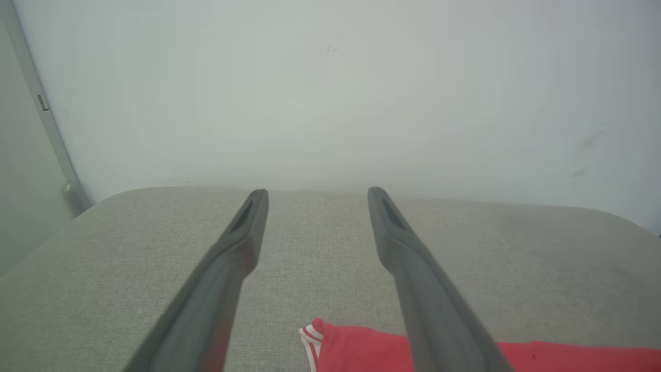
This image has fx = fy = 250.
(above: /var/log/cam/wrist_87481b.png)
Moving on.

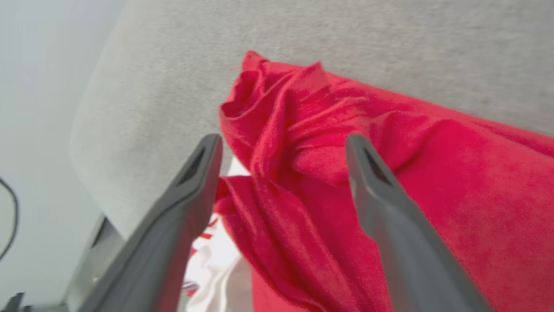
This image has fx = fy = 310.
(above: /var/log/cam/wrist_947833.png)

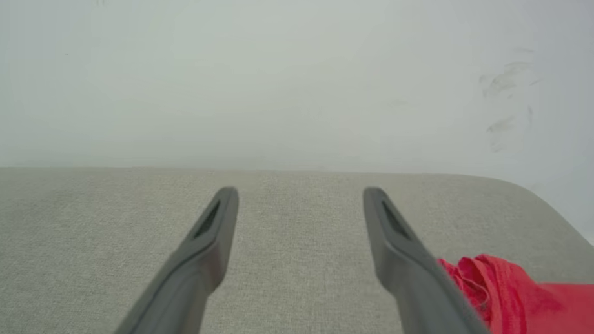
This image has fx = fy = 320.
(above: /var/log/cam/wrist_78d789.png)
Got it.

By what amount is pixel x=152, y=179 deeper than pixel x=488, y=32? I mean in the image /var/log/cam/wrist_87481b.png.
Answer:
130 mm
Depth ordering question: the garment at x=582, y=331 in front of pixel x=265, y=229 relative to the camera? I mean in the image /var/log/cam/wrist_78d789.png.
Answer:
Yep
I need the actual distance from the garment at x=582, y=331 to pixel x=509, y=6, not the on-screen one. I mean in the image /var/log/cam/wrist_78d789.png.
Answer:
526 mm
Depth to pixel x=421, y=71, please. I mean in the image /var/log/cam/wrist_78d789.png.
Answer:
593 mm
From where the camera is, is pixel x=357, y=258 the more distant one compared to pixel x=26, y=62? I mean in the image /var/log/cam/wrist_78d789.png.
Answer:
Nope
